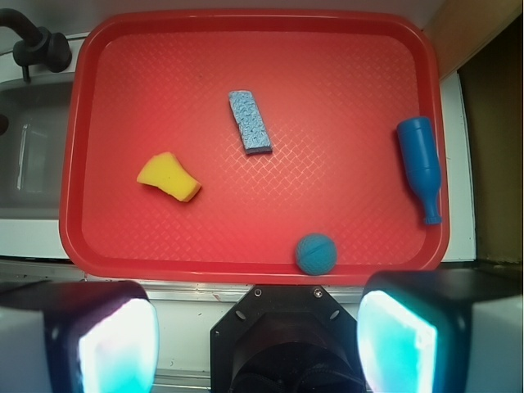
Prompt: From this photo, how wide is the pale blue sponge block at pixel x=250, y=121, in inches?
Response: 1.0 in

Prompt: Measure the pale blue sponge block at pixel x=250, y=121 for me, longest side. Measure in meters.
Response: 0.070 m

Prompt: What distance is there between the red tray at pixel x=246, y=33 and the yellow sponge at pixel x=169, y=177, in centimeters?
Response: 18.9 cm

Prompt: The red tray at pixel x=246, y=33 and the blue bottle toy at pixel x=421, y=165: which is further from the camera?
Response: The red tray

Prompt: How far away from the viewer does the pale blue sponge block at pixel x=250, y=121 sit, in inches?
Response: 11.2 in

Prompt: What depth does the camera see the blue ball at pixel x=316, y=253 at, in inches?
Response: 9.8 in

